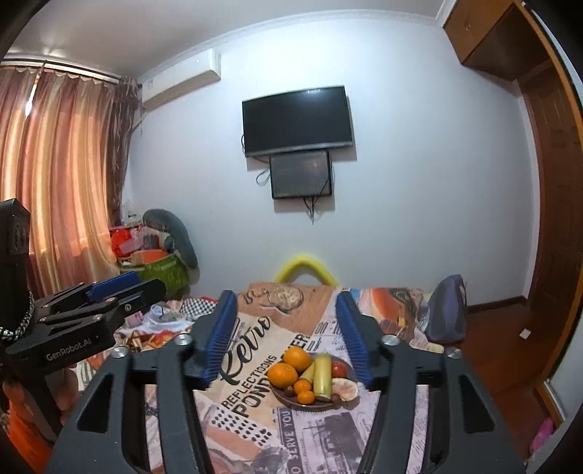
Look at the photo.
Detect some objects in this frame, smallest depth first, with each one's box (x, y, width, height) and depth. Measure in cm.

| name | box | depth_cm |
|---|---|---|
| orange fruit | [297, 391, 18, 14] | 34.9 |
| brown fruit bowl | [270, 353, 87, 59] | 35.3 |
| orange fruit | [293, 380, 19, 15] | 38.6 |
| orange fruit | [267, 362, 31, 27] | 40.6 |
| red apple | [332, 360, 15, 18] | 42.5 |
| orange fruit | [283, 346, 29, 27] | 45.8 |
| black flat-screen television | [242, 86, 111, 71] | 128.6 |
| white air conditioner | [142, 49, 78, 61] | 131.3 |
| black flat-screen television | [270, 150, 62, 49] | 137.9 |
| gray plush toy | [142, 209, 56, 60] | 160.0 |

